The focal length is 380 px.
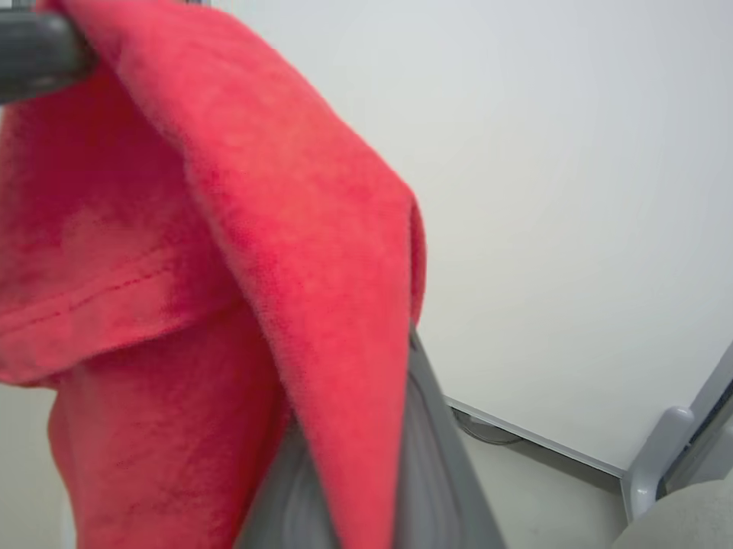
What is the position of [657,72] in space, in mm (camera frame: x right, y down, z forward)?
(357, -249, 435)

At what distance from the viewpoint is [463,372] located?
0.71m

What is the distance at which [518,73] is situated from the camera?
50.5cm

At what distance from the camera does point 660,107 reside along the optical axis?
1.462 ft

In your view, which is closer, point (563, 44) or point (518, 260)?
point (563, 44)

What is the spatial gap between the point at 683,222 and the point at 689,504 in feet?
1.12

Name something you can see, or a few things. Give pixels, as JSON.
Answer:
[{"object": "fabric", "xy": [318, 268]}]

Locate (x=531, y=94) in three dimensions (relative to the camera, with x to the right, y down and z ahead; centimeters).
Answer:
(22.8, -25.1, 50.6)

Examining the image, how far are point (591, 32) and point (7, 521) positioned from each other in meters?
1.03

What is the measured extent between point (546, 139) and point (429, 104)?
18.2 cm

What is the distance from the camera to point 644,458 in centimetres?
60.4

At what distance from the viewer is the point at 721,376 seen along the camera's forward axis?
0.52 meters

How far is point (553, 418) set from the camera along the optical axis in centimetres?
65.8

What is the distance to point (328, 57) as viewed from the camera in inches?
24.45

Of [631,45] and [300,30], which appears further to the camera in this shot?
[300,30]

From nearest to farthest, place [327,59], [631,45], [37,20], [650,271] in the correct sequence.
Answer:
[37,20]
[631,45]
[650,271]
[327,59]

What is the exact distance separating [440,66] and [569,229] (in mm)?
308

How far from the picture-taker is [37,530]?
50.2 cm
